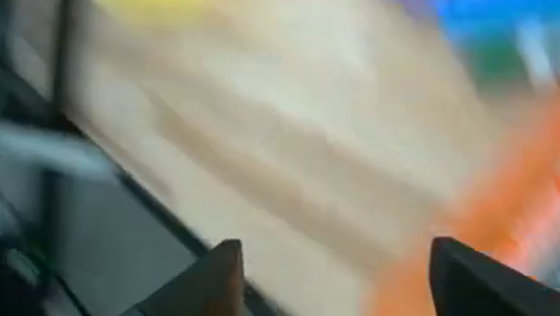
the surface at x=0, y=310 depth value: 705 mm
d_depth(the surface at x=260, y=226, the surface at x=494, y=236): 138 mm
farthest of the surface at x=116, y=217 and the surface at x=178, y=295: the surface at x=116, y=217
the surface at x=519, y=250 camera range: 248 mm
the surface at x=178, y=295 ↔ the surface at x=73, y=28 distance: 619 mm
